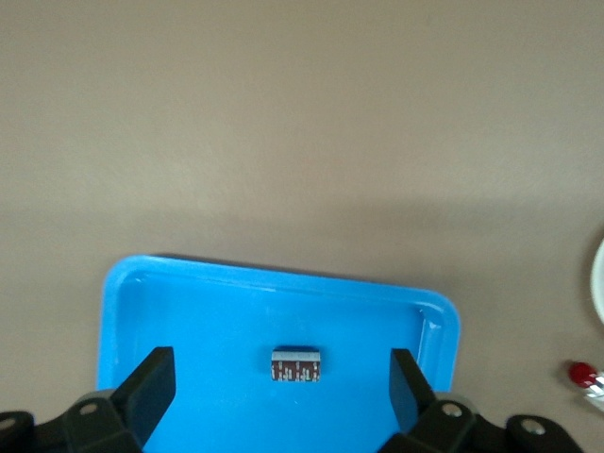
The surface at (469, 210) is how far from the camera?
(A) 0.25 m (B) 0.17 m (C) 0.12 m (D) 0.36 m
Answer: D
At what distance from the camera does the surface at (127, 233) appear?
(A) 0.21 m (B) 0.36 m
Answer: B
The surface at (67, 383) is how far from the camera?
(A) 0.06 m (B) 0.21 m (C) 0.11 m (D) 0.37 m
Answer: D
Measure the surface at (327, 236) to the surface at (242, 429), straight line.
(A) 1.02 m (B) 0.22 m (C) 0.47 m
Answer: B
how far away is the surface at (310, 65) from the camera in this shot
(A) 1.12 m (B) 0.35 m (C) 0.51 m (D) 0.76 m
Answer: B
